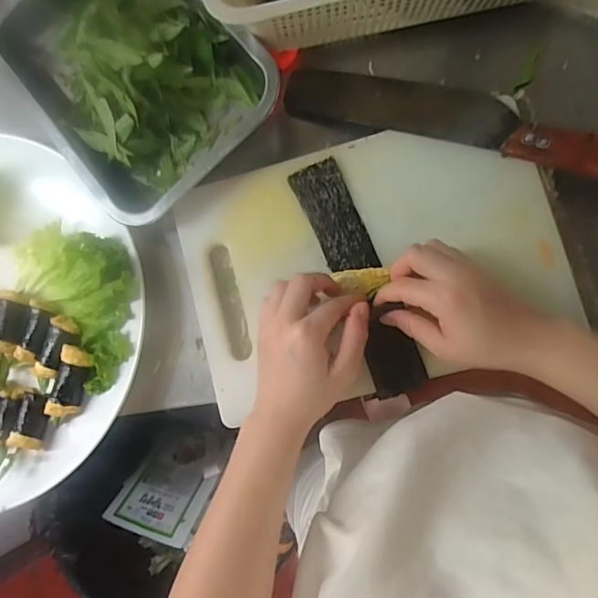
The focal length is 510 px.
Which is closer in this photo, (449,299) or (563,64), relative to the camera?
(449,299)

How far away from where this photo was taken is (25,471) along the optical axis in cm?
43.9

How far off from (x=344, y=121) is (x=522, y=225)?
7.02 inches

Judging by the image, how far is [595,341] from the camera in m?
0.361

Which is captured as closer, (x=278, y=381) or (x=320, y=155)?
(x=278, y=381)

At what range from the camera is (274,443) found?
1.197ft

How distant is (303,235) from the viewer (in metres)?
0.447

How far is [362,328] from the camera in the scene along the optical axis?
38.8 centimetres

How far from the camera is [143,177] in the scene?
1.600 ft

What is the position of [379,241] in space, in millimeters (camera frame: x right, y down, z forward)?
(69, -49, 442)

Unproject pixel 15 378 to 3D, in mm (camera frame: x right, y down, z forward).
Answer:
(-264, 75, 464)

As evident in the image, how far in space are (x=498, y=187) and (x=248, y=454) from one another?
29.2 cm

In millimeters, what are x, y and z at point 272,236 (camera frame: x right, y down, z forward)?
(-24, -55, 451)

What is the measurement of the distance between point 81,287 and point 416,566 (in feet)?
1.186

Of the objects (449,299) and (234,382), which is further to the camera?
(234,382)

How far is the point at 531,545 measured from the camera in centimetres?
22.1

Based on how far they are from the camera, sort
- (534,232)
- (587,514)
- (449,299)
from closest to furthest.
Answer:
1. (587,514)
2. (449,299)
3. (534,232)

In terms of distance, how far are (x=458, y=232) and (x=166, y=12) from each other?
1.026 feet

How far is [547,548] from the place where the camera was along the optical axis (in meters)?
0.216

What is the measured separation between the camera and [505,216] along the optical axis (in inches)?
16.70

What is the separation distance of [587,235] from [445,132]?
0.476 ft

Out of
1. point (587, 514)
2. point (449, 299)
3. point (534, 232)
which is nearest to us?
point (587, 514)

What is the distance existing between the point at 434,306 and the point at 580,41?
0.908 feet
